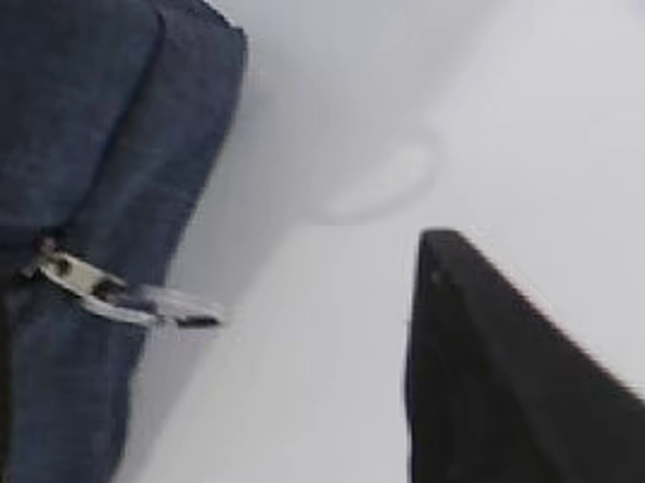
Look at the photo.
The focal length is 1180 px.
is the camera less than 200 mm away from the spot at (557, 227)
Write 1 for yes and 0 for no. 0
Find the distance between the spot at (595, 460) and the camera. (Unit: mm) 84 mm
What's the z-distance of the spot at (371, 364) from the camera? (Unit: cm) 27.6 cm
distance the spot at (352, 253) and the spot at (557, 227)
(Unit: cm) 4.7 cm
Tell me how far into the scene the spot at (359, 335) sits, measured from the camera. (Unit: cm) 27.7 cm
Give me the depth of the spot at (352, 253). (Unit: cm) 28.2 cm
